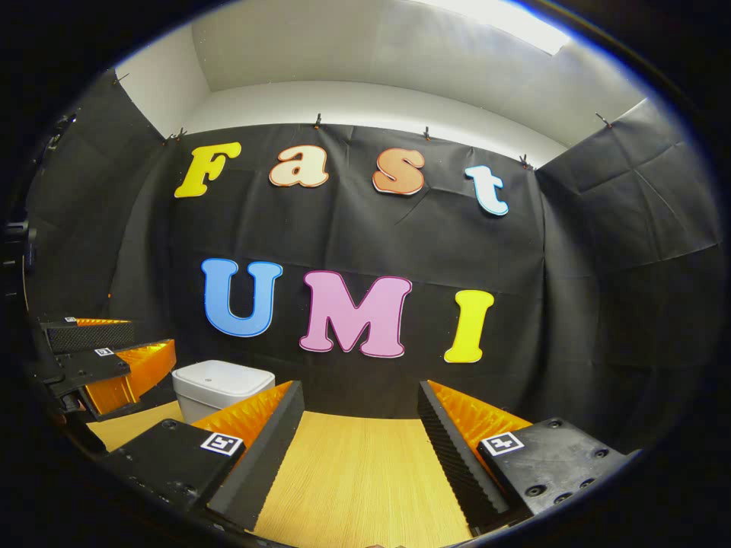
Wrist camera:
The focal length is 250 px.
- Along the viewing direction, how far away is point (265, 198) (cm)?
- About 87 cm
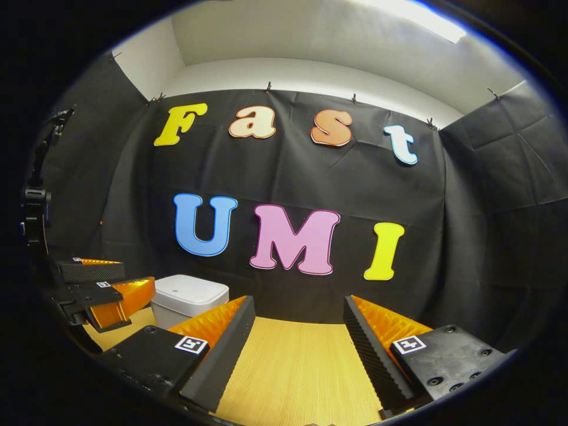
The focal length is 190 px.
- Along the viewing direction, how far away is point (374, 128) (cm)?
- About 92 cm
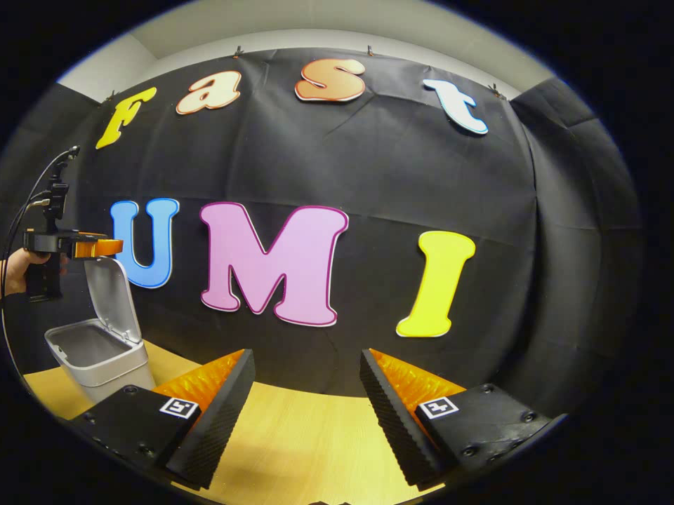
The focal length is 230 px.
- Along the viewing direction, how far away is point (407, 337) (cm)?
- About 56 cm
